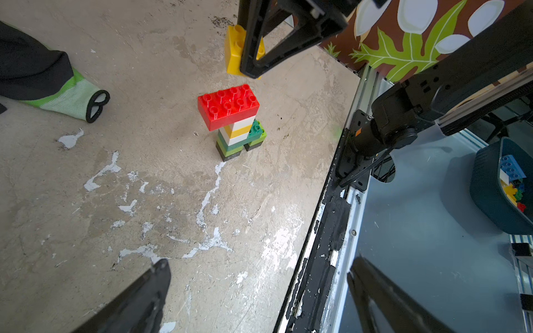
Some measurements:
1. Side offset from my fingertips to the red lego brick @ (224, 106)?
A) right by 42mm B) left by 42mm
B
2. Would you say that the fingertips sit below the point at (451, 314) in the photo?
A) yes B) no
B
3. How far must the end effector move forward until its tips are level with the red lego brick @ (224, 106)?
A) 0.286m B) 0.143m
B
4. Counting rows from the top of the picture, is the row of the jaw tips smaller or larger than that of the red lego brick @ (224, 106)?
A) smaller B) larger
B
